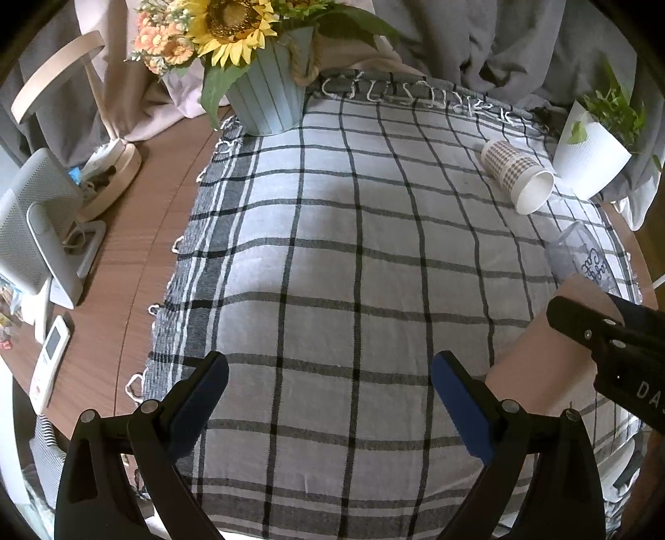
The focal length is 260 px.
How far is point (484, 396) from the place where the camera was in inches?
2.77

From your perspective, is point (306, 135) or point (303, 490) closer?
point (303, 490)

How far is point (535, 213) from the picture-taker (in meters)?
0.25

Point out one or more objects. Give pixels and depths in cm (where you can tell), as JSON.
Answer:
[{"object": "small white fan", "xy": [37, 232]}, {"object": "remote", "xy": [50, 357]}, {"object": "round wooden stand", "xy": [112, 182]}, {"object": "wooden table", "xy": [137, 232], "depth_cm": 25.7}]

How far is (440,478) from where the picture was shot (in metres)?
0.14

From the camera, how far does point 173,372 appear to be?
0.18 m

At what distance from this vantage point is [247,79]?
0.722 ft

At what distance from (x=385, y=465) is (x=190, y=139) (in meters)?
0.51

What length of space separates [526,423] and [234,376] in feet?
0.62

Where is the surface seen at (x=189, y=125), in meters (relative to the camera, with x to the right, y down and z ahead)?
(-0.268, -0.301, 0.369)

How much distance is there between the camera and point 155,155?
33.5 cm

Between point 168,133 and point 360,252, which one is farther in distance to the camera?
point 168,133

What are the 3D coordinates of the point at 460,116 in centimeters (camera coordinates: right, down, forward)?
(23.4, -29.5, 34.0)

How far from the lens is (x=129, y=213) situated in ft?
0.90

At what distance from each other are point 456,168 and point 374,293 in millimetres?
213

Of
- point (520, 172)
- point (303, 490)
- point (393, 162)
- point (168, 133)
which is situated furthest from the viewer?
point (168, 133)

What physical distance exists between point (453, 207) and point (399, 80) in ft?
0.92

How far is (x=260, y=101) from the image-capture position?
0.26 m
